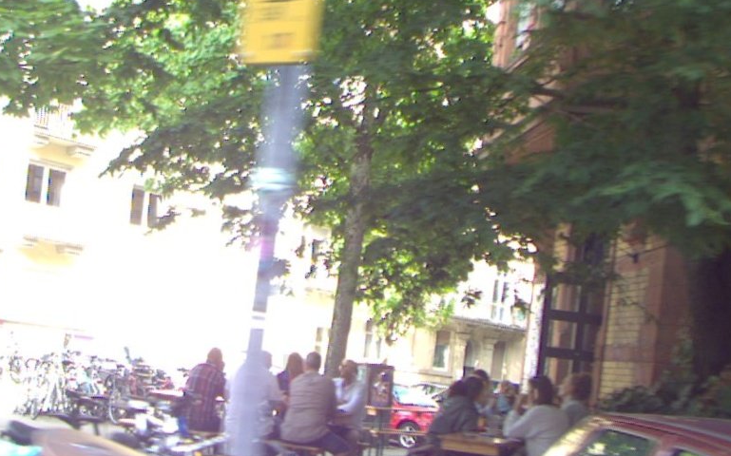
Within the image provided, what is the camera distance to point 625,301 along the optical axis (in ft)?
38.3

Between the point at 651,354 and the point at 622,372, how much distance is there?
63 cm

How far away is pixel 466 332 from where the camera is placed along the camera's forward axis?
44.2 meters

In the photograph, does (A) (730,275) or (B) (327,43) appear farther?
(A) (730,275)

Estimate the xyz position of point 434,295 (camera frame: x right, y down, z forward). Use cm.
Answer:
(75, 77, 1100)

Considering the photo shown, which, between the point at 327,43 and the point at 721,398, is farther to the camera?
the point at 721,398

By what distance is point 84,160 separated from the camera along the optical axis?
102 ft

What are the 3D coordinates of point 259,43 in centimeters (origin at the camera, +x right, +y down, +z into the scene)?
(-20, -32, 178)

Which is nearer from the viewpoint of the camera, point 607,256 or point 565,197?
point 565,197

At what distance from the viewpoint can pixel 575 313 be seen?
12.0 meters

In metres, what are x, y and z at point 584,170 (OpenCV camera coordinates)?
(1.11, -0.26, 5.25)

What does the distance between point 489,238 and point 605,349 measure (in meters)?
6.68

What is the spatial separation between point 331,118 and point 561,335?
36.9 feet

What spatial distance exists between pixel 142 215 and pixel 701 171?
34036mm

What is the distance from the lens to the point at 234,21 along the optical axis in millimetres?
1544

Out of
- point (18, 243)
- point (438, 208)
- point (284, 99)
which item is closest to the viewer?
point (284, 99)

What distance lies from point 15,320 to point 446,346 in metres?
21.4

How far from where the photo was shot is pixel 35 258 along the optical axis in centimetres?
2964

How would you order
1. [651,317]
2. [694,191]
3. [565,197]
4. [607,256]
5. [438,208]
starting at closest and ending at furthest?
[694,191] → [438,208] → [565,197] → [651,317] → [607,256]

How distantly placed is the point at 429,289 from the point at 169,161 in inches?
133

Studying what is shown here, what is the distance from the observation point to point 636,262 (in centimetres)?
1160

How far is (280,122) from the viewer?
5.15 feet

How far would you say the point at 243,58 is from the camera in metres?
1.62
